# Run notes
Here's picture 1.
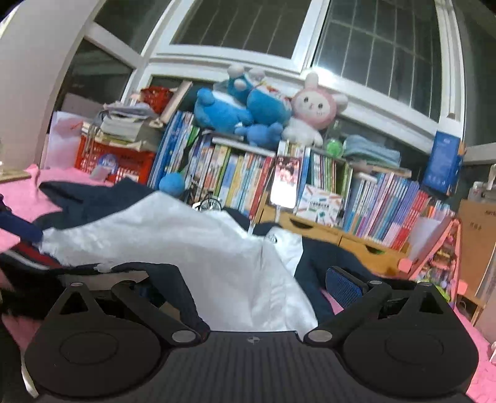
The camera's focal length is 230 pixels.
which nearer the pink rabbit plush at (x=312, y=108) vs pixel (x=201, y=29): The pink rabbit plush at (x=312, y=108)
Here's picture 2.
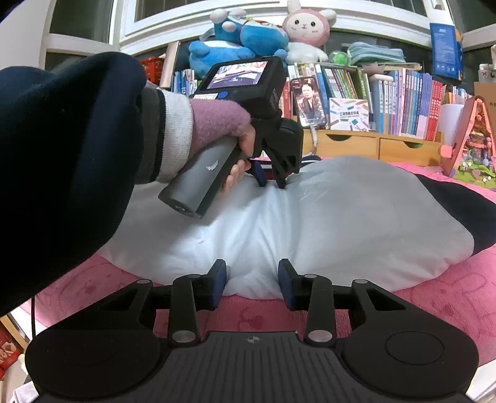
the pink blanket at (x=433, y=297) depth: 12.3 centimetres
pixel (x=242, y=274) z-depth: 15.2 centimetres
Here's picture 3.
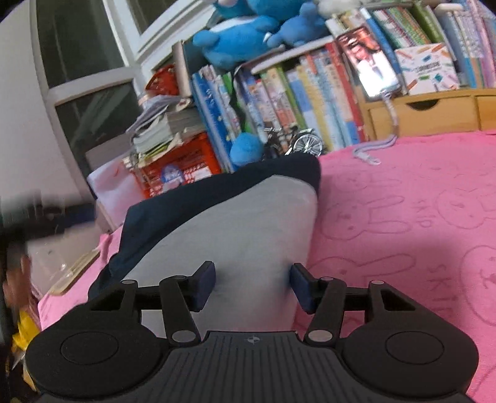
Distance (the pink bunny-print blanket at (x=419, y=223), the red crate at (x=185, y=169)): 57.2 centimetres
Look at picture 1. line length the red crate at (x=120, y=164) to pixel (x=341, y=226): 71.9 centimetres
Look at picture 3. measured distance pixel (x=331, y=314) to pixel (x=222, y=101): 52.4 centimetres
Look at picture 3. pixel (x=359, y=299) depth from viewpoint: 8.0 centimetres
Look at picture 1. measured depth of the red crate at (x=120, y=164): 66.7 centimetres
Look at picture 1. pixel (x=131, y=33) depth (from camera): 70.8 centimetres
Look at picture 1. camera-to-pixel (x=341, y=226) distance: 65.3 centimetres
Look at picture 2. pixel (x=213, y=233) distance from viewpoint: 17.1 centimetres
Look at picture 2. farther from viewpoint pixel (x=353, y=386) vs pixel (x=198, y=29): Pixel (x=198, y=29)
